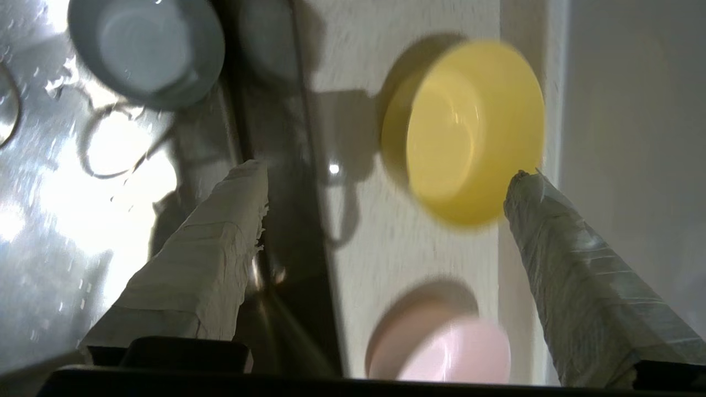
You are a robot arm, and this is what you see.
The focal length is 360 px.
If I'm looking through this camera, how far away is pixel <96, 70>?
[1] 1.62m
[2] 0.74m
[3] 3.55m
[4] 0.34m
Answer:
4
How long would a straight line from pixel <47, 191> to pixel <6, 170> be?
[1] 0.05m
[2] 0.03m
Answer:
2
What is the depth value of pixel <51, 112>?
[1] 0.33m
[2] 0.20m
Answer:
1
Find the distance between pixel <47, 191> and the camera.
[1] 0.13m
[2] 0.34m
[3] 0.21m
Answer:
2
